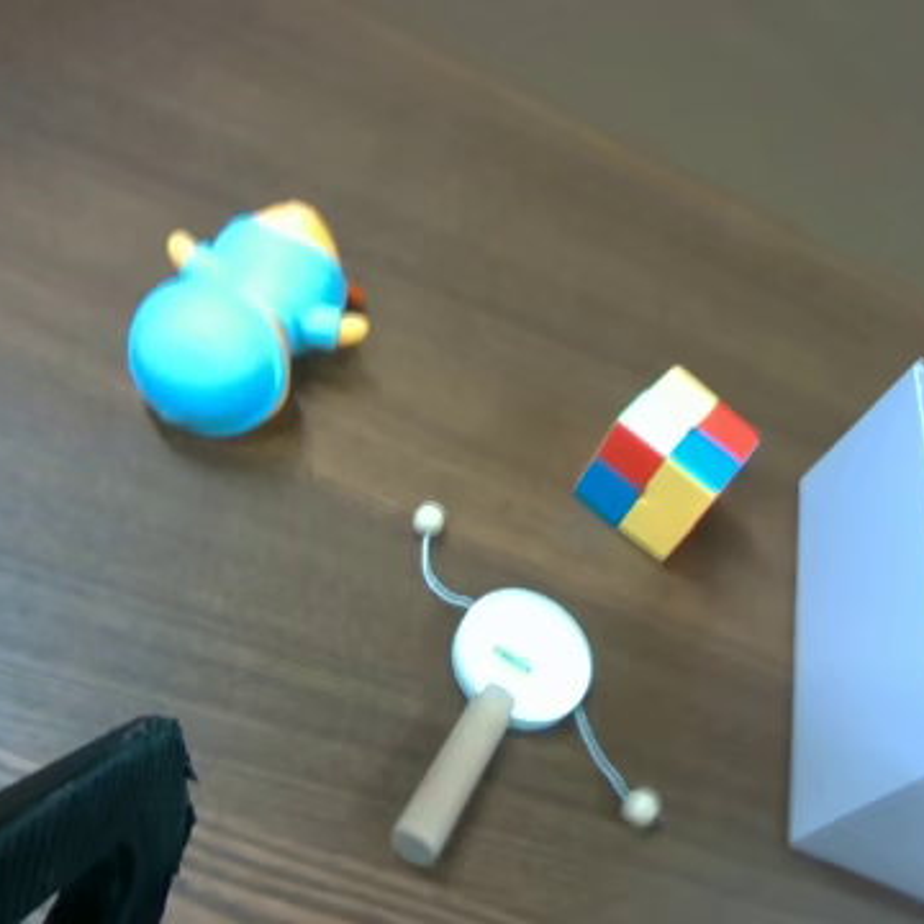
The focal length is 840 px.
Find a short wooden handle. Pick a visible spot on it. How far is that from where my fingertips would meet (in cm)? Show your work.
Where the fingertips would meet: pixel (580, 757), depth ~ 9.5 cm
Short wooden handle: pixel (424, 825), depth ~ 23.4 cm
Ahead = object depth - fingertip depth = 23.4 - 9.5 = 13.9 cm
Right of the fingertips ~ -4.5 cm
Down from the fingertips ~ 6.8 cm
Distance = sqrt(ahead**2 + right**2 + down**2) = sqrt(13.9**2 + (-4.5)**2 + 6.8**2) = 16.1 cm
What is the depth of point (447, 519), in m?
0.325
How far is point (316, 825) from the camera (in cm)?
23.9
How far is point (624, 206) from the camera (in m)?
0.541
